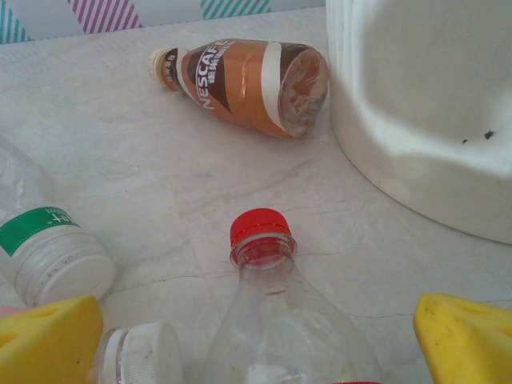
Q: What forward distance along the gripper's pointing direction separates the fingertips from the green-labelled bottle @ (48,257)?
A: 4.8cm
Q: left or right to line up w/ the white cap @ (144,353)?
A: Left
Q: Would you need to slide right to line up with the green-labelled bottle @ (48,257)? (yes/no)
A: No
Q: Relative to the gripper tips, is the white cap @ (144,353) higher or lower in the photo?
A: Lower
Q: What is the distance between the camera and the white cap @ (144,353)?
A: 10.5cm
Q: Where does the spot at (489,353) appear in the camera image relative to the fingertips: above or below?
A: Below
